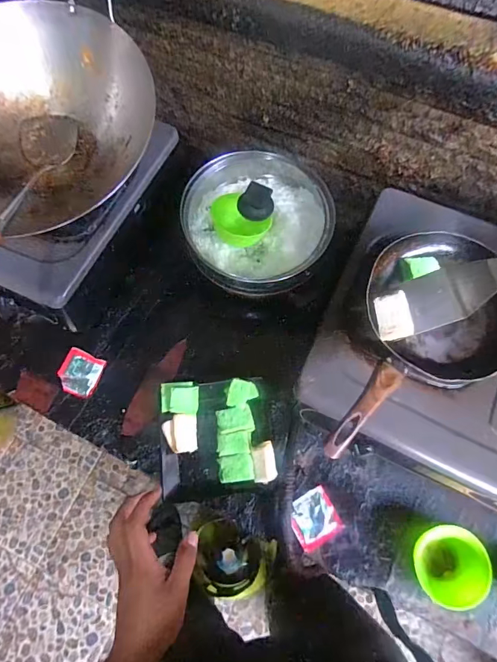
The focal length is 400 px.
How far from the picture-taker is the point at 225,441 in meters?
0.707

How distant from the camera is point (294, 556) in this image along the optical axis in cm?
64.9

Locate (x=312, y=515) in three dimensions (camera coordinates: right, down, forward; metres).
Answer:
(0.107, 0.311, 0.671)

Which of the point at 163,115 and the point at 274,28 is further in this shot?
the point at 163,115

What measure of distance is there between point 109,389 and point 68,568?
83.0cm

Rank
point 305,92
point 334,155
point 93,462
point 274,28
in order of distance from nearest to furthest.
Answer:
point 274,28
point 305,92
point 334,155
point 93,462

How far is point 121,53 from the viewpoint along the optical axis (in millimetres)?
618

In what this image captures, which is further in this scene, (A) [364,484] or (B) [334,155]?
(B) [334,155]

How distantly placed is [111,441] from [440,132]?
0.770 metres

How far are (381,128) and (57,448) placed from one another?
1306mm

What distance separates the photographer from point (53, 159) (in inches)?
26.57

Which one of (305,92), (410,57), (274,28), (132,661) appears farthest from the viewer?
(305,92)

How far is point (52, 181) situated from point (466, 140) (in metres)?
0.678

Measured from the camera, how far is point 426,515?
67.8 centimetres

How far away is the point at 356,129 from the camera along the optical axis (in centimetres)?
71.1

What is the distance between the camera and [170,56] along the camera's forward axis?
0.752 meters

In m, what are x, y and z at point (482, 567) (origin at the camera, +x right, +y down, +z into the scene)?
(0.357, 0.360, 0.607)

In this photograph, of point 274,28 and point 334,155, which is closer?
point 274,28

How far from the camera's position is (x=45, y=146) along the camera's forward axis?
2.291 ft

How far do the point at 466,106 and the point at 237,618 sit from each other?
1356mm

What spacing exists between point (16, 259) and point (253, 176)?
45.3 centimetres

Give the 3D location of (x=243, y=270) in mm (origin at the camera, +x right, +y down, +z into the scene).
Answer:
(-10, -112, 736)

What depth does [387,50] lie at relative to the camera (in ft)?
1.866
